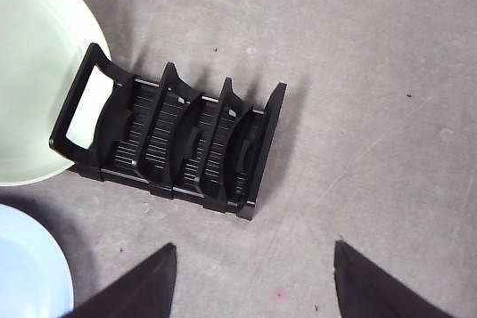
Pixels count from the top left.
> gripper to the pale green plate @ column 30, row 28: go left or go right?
Left.
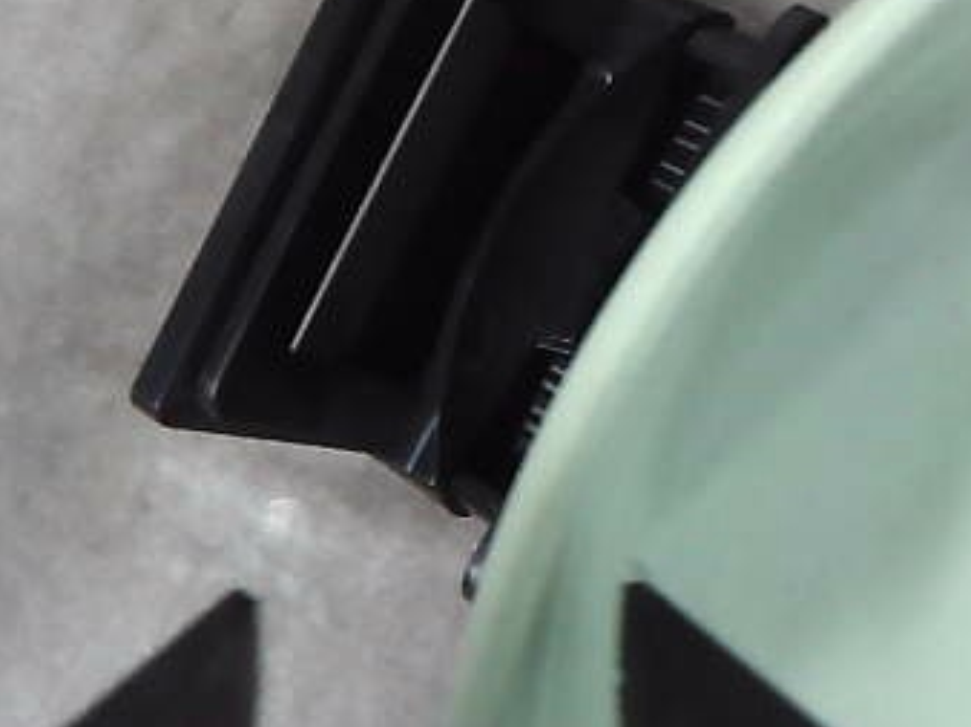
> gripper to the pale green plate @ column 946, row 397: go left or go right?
Right.
